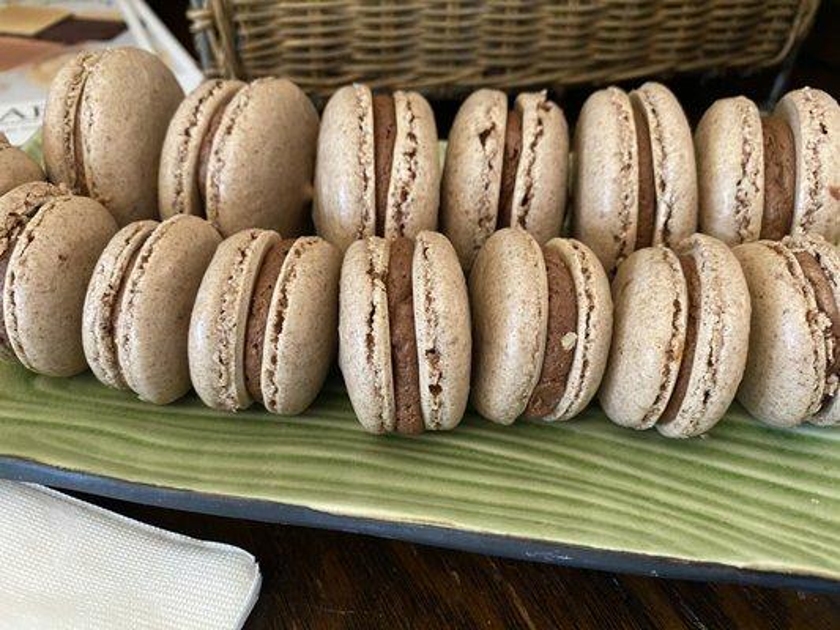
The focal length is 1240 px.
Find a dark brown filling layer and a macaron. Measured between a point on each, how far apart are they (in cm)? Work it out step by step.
Dark brown filling layer: pixel (404, 337), depth ≈ 28.1 cm
Macaron: pixel (405, 333), depth ≈ 28.1 cm
Difference across the image ≈ 0.1 cm
Depth difference = 28.1 − 28.1 = 0.0 cm
Distance = √(difference across the image² + depth difference²) = √(0.1² + 0.0²) = 0.1 cm
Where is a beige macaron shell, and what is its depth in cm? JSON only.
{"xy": [442, 331], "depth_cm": 27.8}
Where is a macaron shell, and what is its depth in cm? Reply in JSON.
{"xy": [714, 337], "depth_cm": 28.0}
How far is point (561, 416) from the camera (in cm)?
29.8
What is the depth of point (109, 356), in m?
0.30
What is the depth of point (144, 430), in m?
0.30
